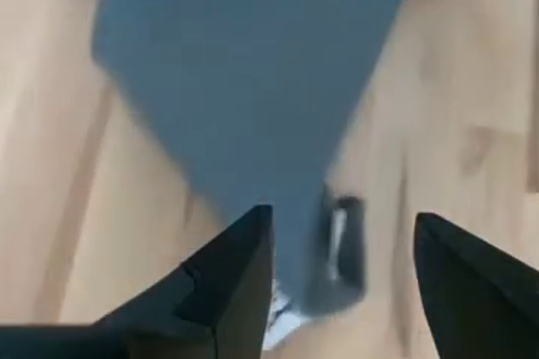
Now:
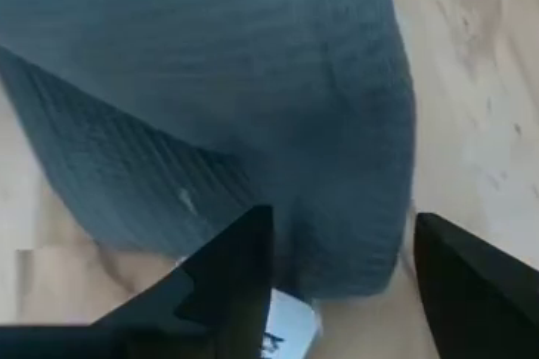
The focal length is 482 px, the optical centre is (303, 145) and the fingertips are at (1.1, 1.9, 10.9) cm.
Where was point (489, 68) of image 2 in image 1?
[470, 183]
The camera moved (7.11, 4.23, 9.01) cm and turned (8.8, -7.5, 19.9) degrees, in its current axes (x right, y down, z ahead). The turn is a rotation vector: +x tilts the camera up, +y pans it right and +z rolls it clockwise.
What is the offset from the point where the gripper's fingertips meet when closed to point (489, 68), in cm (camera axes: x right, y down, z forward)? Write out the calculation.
In image 1: (470, 183)
Lens distortion: small
Corrected for the turn = (470, 183) rotated by (-8.8, 7.5, -19.9) degrees = (563, 186)
Parallax in y = 186 - 68 = 118 px
Pixels from centre = 186 - 145 = 41 px
Depth = (focal length * move down - pixels from centre * move ahead) / parallax = (482 * 4.23 - 41 * 9.01) / 118 = (2038.86 - 369.41) / 118 = 1669.45 / 118 = 14.1 cm
Right of the camera = (x - centre x) * depth / focal length = (489 - 303) * 14.1 / 482 = 5.4 cm
Down from the camera = (y - centre y) * depth / focal length = (68 - 145) * 14.1 / 482 = -2.3 cm
Offset = (right, down, depth) - fingertips = (5.4, -2.3, 14.1) - (1.1, 1.9, 10.9) = (4.3, -4.2, 3.2) cm
Would the fingertips close on that exact spot? no
